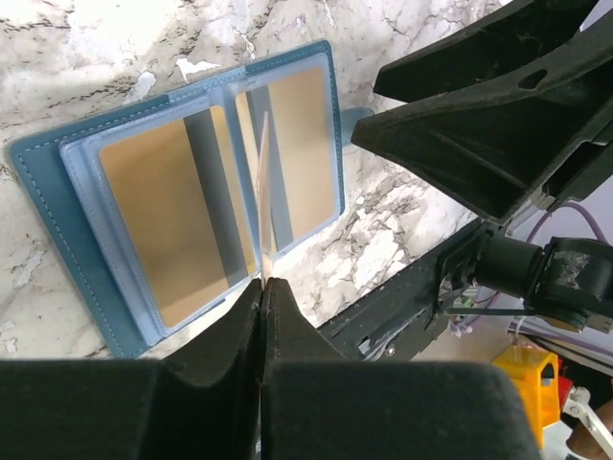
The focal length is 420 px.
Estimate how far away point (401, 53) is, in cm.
26.9
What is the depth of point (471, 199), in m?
0.190
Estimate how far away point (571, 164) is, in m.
0.176
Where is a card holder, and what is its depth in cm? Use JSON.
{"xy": [140, 176], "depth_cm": 15.3}
